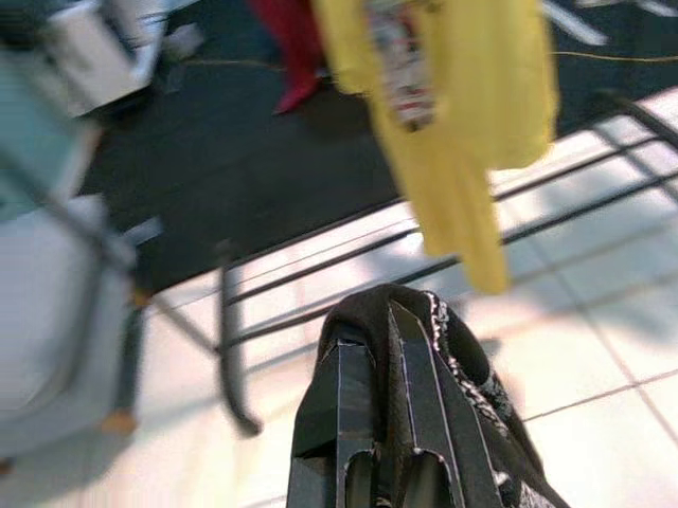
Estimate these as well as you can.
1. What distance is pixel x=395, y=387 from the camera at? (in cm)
About 7.7cm.
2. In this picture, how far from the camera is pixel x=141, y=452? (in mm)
That's 872mm.
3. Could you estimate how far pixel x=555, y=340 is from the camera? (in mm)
Around 737mm.
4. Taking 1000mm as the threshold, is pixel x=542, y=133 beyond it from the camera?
no
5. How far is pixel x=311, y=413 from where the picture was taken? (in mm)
Maybe 73mm.
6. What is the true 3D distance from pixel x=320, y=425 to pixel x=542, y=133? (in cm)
Around 44.2cm.
